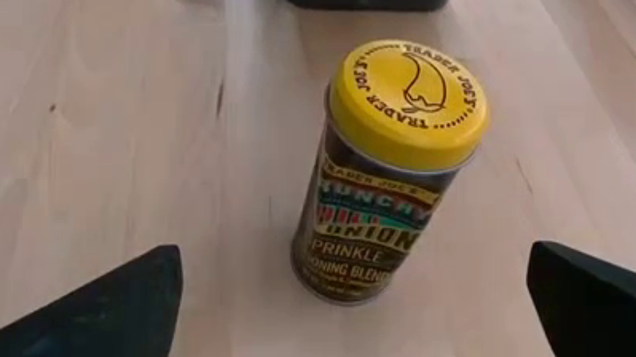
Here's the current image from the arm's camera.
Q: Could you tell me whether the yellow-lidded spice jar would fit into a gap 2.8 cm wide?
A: No.
